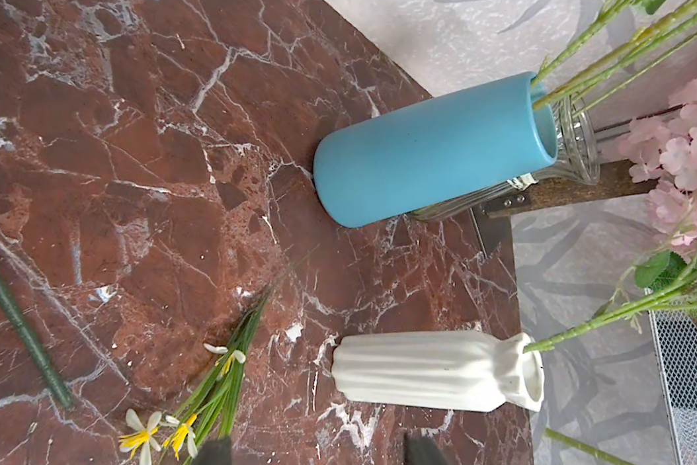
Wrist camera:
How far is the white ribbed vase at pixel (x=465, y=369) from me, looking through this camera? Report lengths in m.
I'd say 0.34 metres.
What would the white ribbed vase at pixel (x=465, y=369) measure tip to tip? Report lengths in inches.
I'd say 7 inches.
